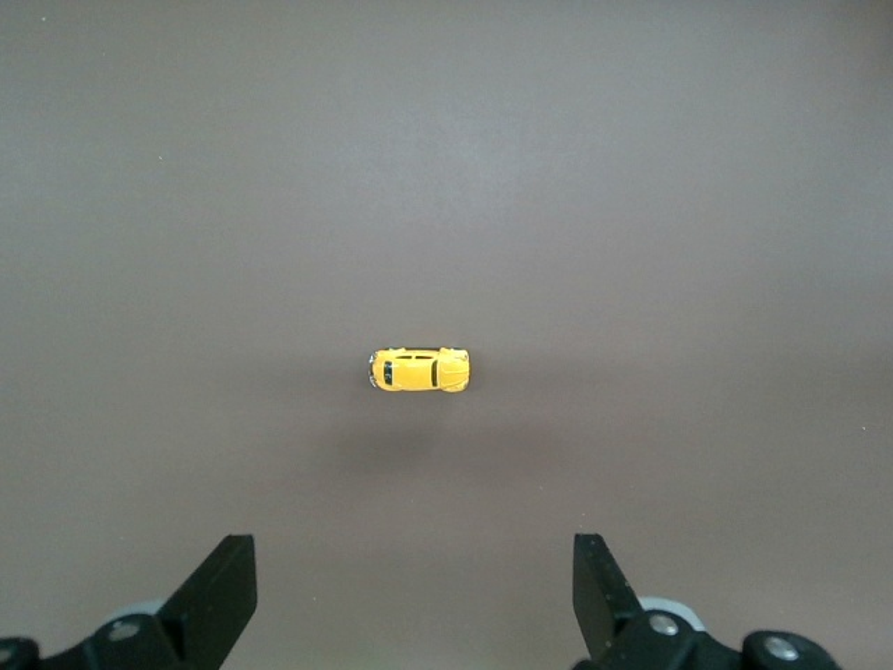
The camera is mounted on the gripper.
How much further along its pointing direction must the tool tip go to reach the level of the car at x=417, y=370 in m?
0.411
